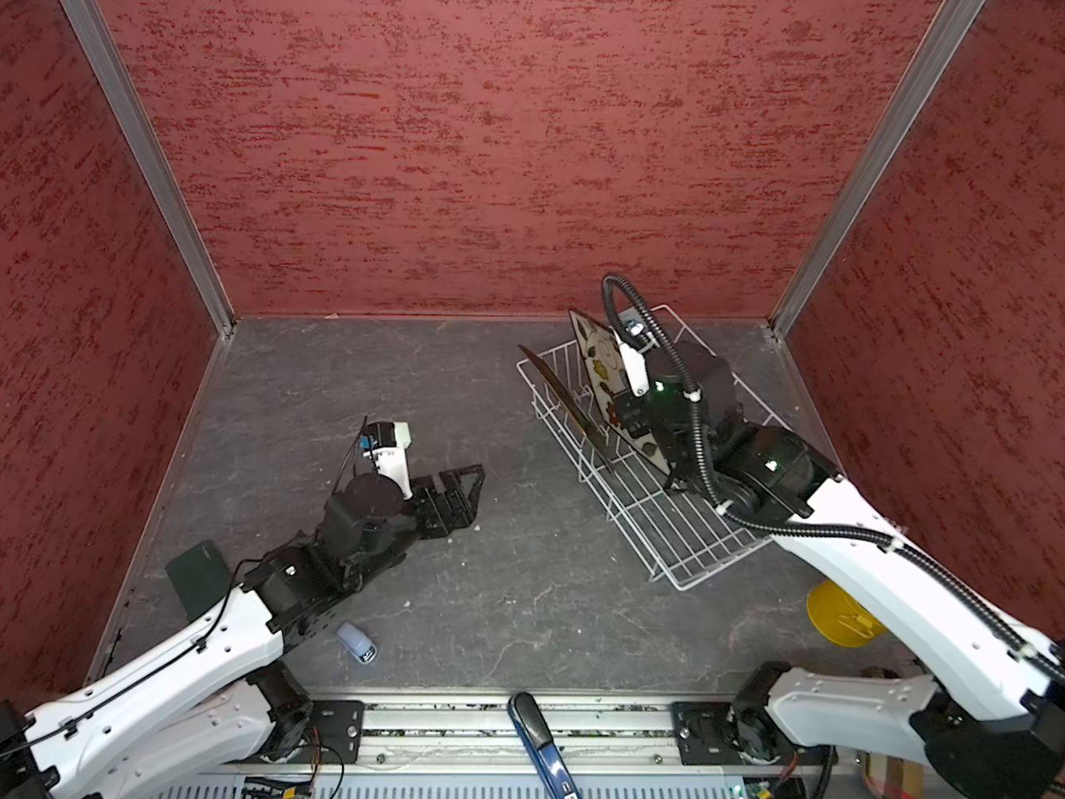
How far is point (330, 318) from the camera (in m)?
1.271
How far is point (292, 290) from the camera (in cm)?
123.2
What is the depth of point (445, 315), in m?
1.289
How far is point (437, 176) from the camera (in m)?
1.011
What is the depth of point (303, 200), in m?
1.056
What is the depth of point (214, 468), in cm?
102.5
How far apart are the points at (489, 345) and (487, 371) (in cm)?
8.2
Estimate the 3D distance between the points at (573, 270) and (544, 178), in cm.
22.5
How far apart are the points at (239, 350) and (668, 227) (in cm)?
88.7
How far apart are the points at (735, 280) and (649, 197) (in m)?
0.300
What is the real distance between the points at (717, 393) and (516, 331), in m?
0.770
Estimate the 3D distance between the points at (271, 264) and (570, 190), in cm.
61.1
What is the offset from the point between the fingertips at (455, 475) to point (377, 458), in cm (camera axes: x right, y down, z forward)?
-8.7, -3.4, -8.5
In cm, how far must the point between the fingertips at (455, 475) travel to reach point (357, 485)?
21.0
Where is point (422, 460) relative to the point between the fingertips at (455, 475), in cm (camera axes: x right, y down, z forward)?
-6.9, 2.1, 27.1
